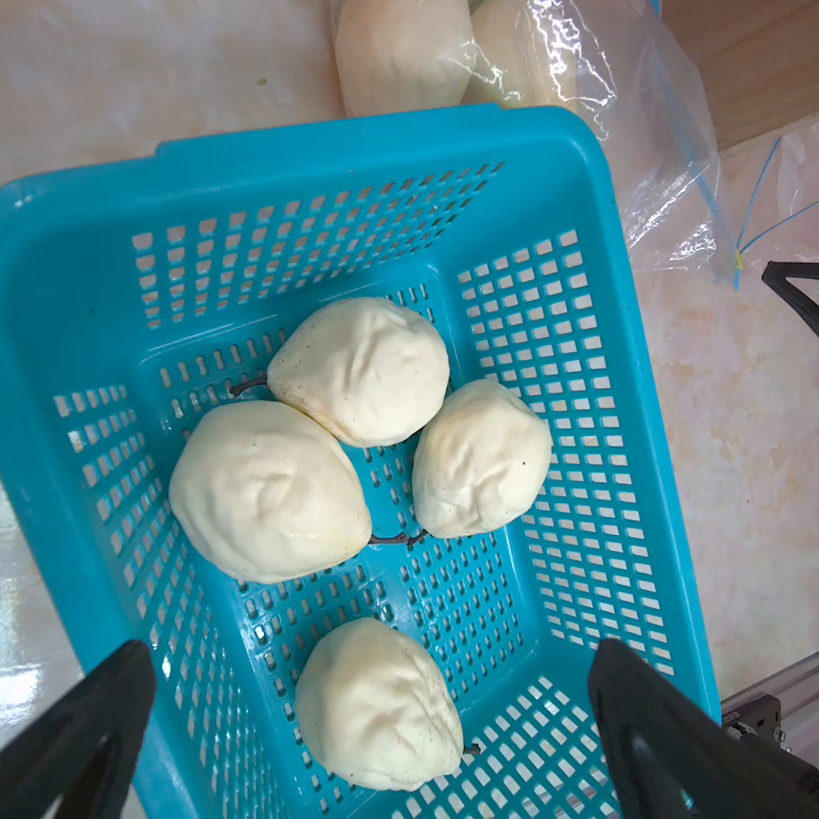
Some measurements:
**What's the approach-axis offset to the blue basket at (132, 280) from the fingertips? Roughly is fine.**
10 centimetres

**Quick one: lateral offset from the jaws to the blue basket at (132, 280)? Roughly is fine.**
9 centimetres left

**How far vertically does the blue basket at (132, 280) sit from the gripper's forward line, in the gripper's own frame? Roughly is fine.**
5 centimetres up

